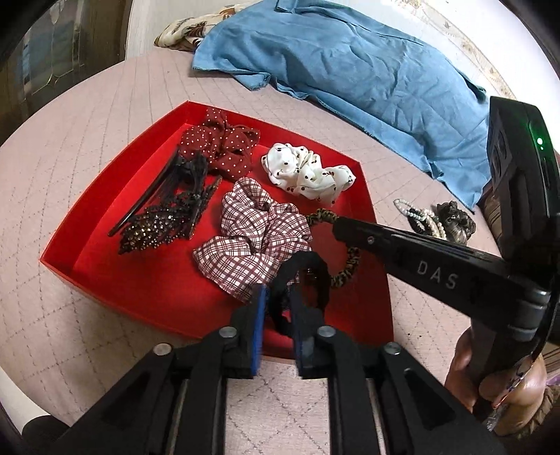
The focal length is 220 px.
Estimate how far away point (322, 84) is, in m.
0.417
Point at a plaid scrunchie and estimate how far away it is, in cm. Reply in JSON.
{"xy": [252, 238], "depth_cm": 14.1}
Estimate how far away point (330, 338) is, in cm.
7.2
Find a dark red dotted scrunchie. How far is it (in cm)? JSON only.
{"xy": [221, 147], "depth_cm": 18.7}
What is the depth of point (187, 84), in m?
0.316
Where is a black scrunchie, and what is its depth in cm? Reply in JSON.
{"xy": [319, 275], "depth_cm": 14.2}
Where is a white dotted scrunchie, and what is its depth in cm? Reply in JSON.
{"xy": [308, 172], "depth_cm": 18.8}
